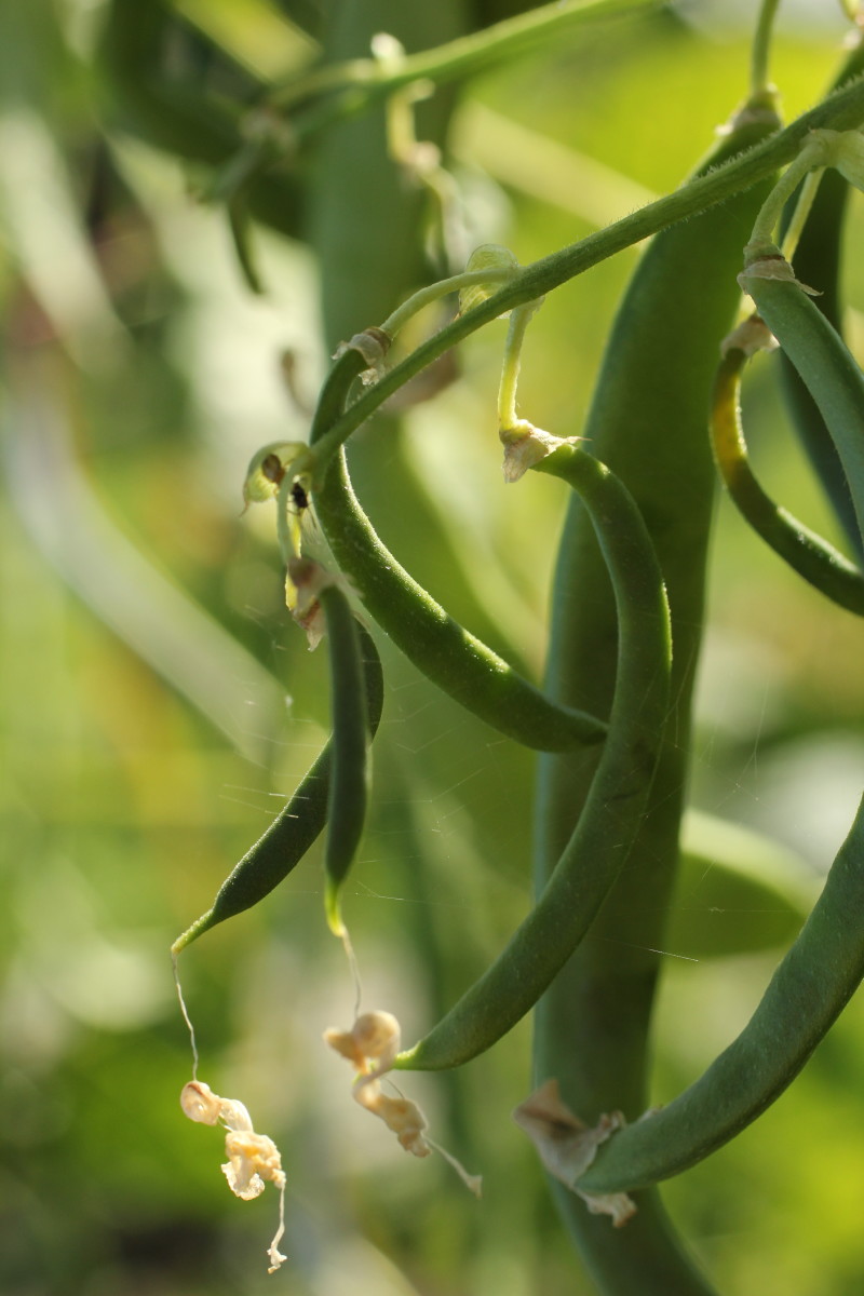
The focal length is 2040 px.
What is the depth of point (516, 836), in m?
0.300
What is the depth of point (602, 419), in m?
0.240
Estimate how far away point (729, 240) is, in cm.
24.0
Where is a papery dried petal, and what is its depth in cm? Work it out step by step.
Position in the image: (570, 1146)
Endpoints: (532, 1094), (625, 1220)
Size in pixels = √((625 - 532)² + (1220 - 1094)²) = 157 px
Actual size ≈ 1.8 cm
Distance from the camera = focal length × actual size / size in pixels = 2040 × 1.8 / 157 = 23.4 cm
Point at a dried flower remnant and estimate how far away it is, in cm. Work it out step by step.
Position in the image: (240, 1152)
Endpoints: (199, 1080), (284, 1258)
Size in pixels = √((284 - 199)² + (1258 - 1080)²) = 197 px
Actual size ≈ 2.2 cm
Distance from the camera = focal length × actual size / size in pixels = 2040 × 2.2 / 197 = 22.8 cm
